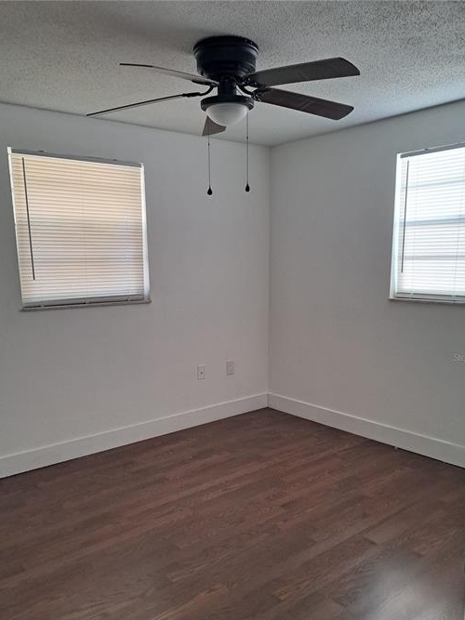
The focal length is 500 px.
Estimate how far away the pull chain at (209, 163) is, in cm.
233.4
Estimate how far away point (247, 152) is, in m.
2.220
